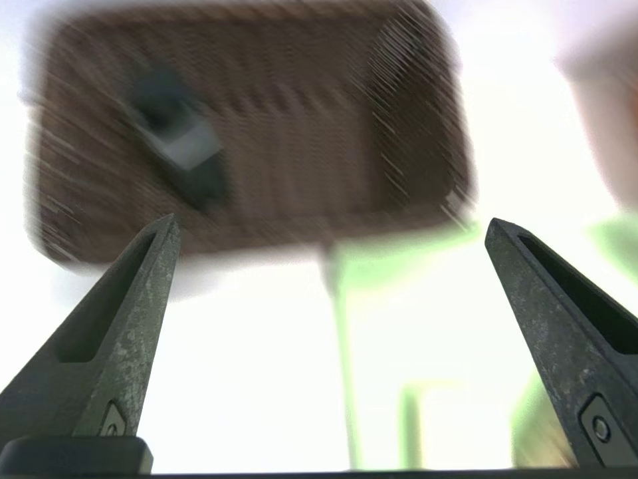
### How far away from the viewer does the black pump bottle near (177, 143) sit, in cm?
About 27.7 cm

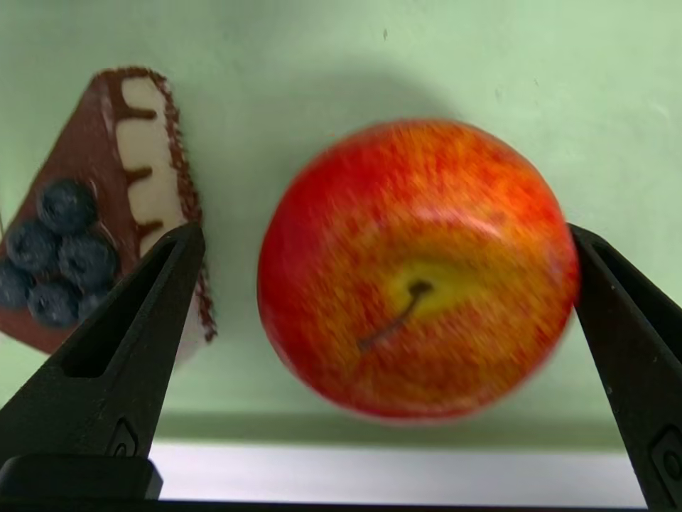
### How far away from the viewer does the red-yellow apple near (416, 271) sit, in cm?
About 8.8 cm

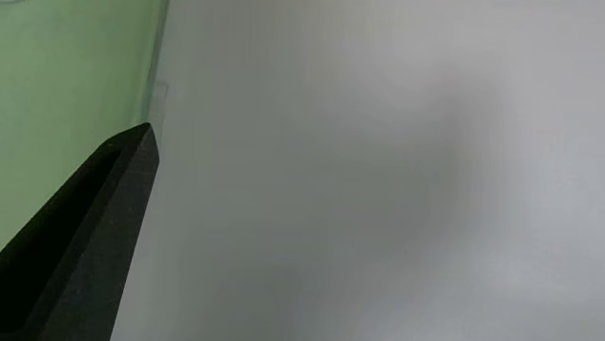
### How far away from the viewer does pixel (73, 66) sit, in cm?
About 23.6 cm

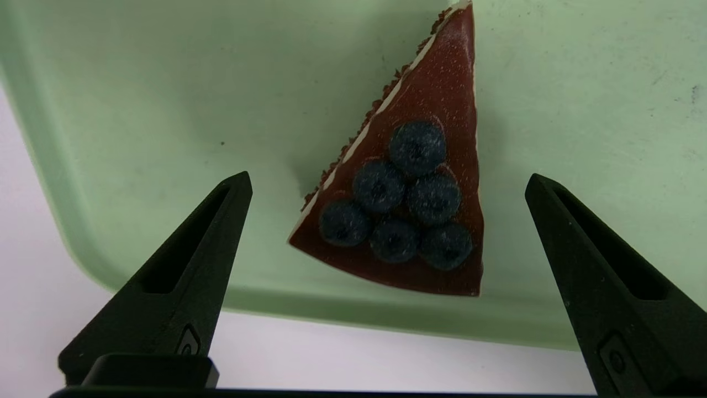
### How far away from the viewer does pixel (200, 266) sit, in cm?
About 8.0 cm

